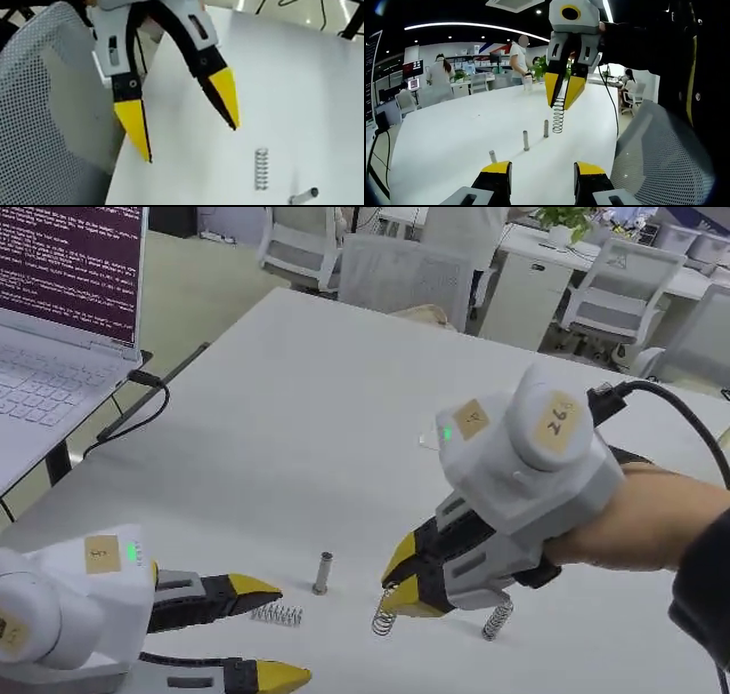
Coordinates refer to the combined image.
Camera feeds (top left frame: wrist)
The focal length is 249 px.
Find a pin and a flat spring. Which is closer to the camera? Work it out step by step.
Pin: at (303, 198), depth ≈ 24.9 cm
Flat spring: at (263, 169), depth ≈ 30.4 cm
Compare the depths: 24.9 < 30.4
Closer to the camera: pin
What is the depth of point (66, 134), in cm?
24.6
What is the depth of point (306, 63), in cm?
40.7
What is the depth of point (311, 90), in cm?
37.7
